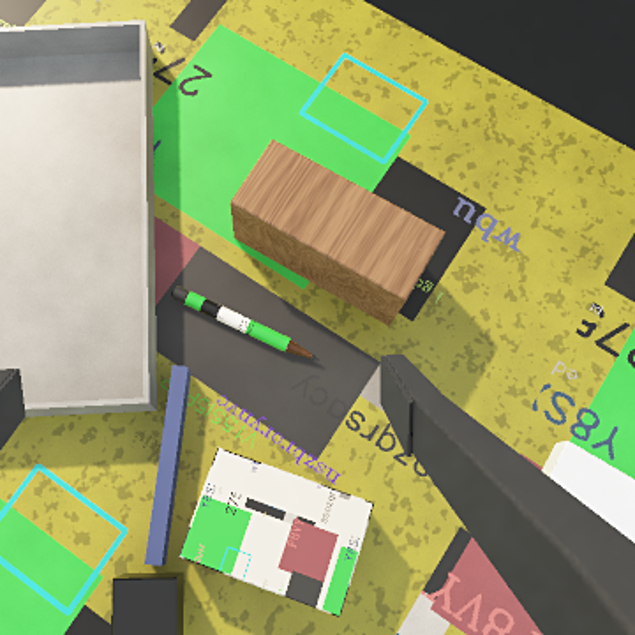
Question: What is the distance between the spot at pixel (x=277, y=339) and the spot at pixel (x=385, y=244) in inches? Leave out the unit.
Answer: 3.3

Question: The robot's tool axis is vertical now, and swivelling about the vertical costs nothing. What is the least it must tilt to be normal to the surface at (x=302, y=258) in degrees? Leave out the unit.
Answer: 90

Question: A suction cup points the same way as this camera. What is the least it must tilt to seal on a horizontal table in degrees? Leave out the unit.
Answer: 16

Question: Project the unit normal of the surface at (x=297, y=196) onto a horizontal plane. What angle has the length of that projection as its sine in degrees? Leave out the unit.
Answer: 0

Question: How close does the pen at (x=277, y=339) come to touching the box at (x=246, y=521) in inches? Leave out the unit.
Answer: 2.6

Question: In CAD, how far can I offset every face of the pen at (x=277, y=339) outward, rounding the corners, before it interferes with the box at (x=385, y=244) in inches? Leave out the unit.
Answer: 1.5

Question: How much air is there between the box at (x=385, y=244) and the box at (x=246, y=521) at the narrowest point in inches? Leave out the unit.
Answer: 4.0

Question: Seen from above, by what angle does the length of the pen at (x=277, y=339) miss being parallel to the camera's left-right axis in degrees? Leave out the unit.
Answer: 25

